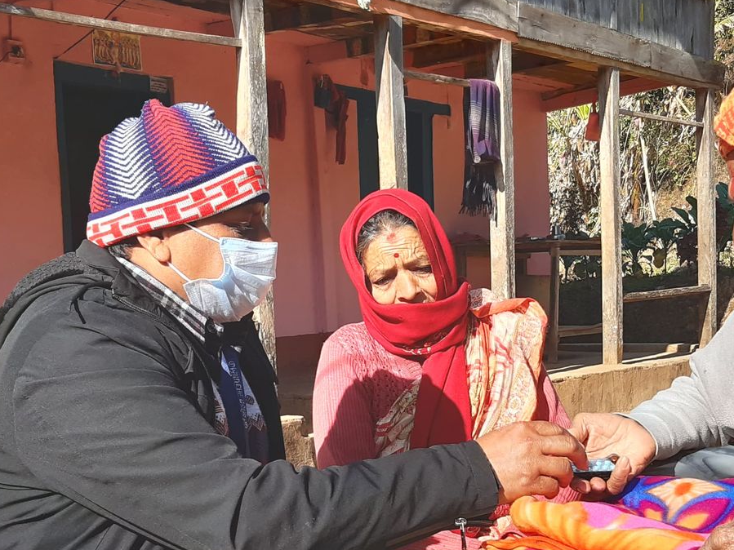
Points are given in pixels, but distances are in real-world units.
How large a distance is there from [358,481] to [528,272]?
10.7 meters

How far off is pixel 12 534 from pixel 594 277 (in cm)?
1522

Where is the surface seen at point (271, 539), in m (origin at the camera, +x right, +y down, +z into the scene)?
(-0.16, 0.45, 1.94)

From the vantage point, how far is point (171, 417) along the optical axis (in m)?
2.01

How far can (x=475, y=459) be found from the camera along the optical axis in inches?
84.0

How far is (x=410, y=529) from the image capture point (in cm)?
206

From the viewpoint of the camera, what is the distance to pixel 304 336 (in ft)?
35.8

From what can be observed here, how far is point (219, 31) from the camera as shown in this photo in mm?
10108

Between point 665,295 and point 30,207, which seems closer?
point 30,207

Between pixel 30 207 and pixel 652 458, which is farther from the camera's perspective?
pixel 30 207

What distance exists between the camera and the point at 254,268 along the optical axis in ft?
8.12

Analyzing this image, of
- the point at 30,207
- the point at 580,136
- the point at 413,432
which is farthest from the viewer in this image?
the point at 580,136

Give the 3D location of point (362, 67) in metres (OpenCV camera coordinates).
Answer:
(-0.04, -2.08, 11.83)

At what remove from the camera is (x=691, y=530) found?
6.93 feet

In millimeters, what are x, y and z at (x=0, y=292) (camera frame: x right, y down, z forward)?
(-2650, 135, 8393)

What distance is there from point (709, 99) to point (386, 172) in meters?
5.73

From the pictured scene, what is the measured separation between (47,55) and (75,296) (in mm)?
7048

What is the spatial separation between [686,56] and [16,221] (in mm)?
7399

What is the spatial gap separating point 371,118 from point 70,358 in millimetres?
10245

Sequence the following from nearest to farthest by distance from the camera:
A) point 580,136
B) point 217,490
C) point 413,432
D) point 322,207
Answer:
point 217,490 < point 413,432 < point 322,207 < point 580,136

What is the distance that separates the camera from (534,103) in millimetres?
14715

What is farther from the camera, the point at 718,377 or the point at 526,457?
the point at 718,377

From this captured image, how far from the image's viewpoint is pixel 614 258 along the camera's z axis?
36.1 ft
